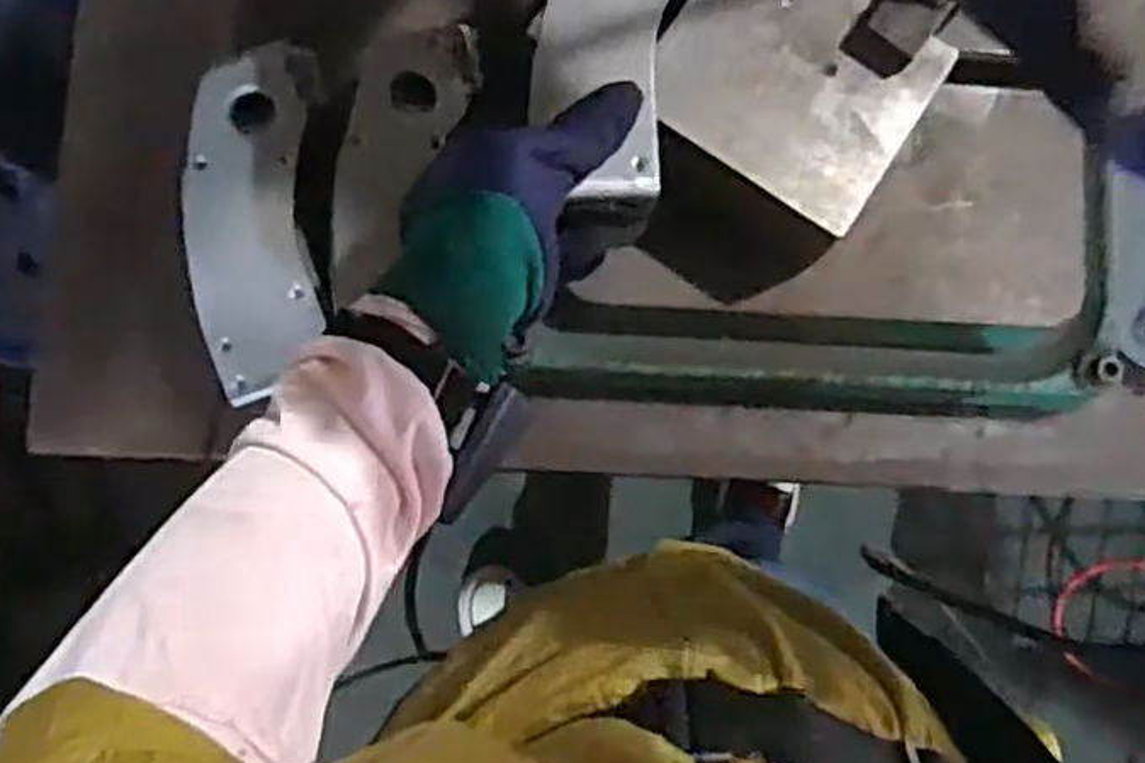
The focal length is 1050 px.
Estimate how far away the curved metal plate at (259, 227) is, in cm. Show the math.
Edge pixels: (236, 57), (264, 398)
Physical size ≈ 18.2 cm
Apparent size = √((264 - 236)² + (398 - 57)²) = 342 px
Distance from the camera = focal length · physical size / apparent size = 1050 · 18.2 / 342 = 55.9 cm
